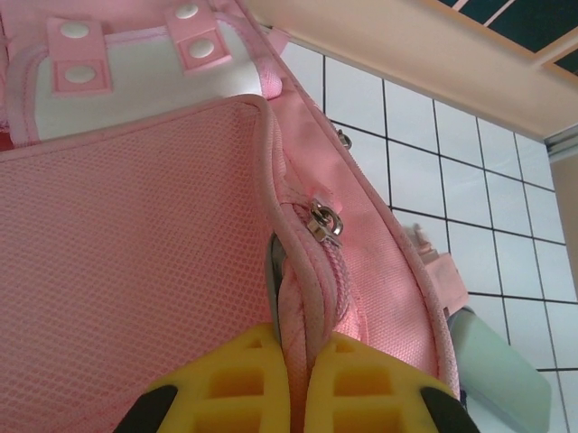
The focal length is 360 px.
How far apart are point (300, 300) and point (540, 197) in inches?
27.75

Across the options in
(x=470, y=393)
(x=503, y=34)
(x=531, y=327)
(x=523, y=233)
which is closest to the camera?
(x=470, y=393)

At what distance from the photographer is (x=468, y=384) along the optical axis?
0.40 meters

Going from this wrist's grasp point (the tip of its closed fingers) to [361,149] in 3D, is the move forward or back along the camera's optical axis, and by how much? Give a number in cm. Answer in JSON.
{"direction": "forward", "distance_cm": 36.9}

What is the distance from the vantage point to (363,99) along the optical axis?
0.49m

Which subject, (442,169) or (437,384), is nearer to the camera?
(437,384)

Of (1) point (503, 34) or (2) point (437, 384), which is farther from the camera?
(1) point (503, 34)

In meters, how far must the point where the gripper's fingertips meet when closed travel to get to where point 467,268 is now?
0.47

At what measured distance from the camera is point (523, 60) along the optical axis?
52.0 centimetres

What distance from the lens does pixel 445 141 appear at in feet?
1.79

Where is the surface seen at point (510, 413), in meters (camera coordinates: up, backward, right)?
(-0.225, -0.407, 0.257)

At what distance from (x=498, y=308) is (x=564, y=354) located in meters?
0.15

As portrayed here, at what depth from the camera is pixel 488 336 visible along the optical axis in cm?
41.5

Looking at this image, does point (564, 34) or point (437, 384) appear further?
point (564, 34)

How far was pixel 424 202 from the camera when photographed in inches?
19.26

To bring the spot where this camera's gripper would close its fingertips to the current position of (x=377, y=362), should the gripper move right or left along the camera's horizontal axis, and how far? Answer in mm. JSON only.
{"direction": "right", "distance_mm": 17}

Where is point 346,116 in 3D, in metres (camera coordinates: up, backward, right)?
(0.133, -0.467, 0.077)

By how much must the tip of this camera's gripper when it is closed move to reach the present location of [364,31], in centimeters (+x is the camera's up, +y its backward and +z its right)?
(28.4, -37.9, 10.1)

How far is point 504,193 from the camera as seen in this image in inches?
22.77

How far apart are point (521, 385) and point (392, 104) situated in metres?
0.40

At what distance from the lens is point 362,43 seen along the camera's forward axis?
0.49 m

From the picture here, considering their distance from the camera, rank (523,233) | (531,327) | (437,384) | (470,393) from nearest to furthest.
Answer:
1. (437,384)
2. (470,393)
3. (531,327)
4. (523,233)

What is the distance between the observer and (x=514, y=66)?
0.53 m

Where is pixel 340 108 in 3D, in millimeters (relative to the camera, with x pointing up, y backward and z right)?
(144, -466, 70)

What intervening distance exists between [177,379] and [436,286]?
36.9cm

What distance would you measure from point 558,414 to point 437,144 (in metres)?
0.42

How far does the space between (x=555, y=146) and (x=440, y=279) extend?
53.9 cm
